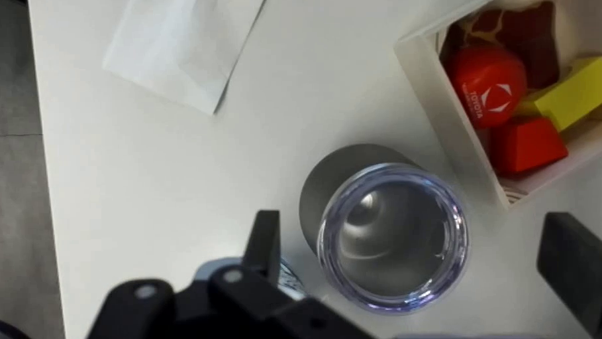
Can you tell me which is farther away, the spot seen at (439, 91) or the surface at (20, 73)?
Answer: The surface at (20, 73)
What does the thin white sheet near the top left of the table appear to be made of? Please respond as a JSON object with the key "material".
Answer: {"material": "paper"}
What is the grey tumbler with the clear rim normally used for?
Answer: Holding beverages
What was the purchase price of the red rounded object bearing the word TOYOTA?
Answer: The price of that object cannot be determined from the photo.
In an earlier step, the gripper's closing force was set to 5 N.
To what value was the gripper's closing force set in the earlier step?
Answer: 5 N
